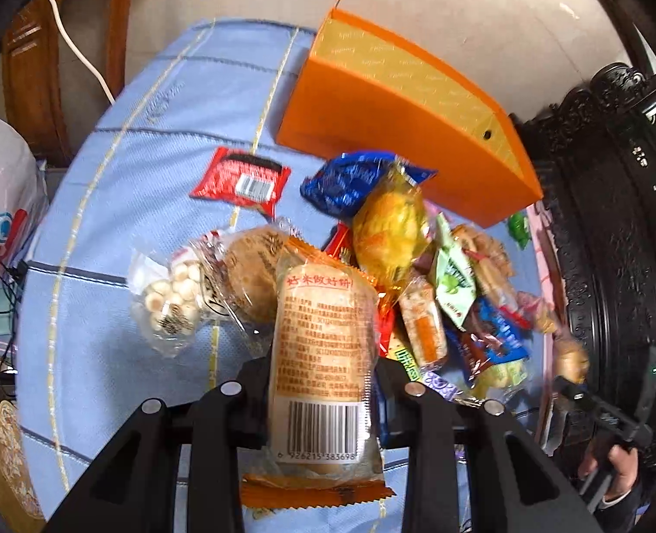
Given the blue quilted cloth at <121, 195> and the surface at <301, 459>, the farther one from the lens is the blue quilted cloth at <121, 195>.
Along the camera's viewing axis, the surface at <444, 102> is 374 mm out.
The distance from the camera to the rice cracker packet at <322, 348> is 87 mm.
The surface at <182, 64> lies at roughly 255 mm from the camera.
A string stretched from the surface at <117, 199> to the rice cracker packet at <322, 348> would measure 232 mm.
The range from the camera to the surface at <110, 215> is 178 mm.
